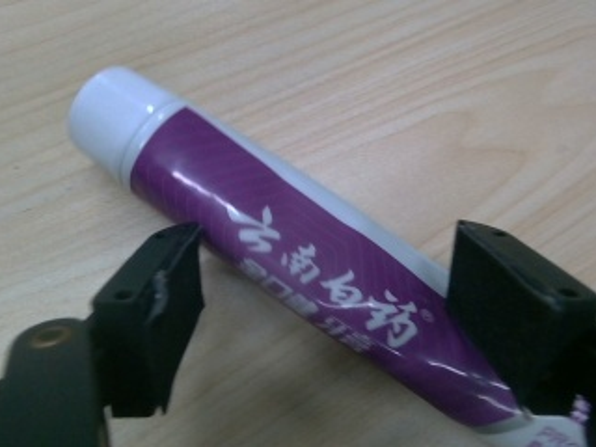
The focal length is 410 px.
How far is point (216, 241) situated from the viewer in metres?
0.090

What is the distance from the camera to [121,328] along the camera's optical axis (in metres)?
0.061

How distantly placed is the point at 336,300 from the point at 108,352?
0.174 ft

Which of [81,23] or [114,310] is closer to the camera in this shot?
[114,310]

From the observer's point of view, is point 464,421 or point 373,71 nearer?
point 464,421

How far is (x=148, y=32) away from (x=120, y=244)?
7.5 centimetres

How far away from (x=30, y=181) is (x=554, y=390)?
0.144 metres

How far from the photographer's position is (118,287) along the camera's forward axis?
64 millimetres

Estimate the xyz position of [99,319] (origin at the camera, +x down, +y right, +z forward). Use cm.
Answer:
(1.5, -3.1, 6.1)

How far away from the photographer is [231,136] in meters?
0.093

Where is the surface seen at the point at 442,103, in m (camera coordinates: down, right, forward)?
(-0.042, 0.051, 0.143)

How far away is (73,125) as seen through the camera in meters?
0.108

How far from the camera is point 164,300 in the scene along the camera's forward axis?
0.069m

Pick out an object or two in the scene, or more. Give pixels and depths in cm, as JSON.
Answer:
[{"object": "white screw cap", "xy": [110, 116], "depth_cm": 10.4}, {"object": "purple tube", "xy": [302, 270], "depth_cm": 10.0}]

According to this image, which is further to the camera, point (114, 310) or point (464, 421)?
point (464, 421)

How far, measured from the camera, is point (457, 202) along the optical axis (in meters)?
0.136

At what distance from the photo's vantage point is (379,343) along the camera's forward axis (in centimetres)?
9.9

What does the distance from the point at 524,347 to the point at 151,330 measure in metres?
0.063
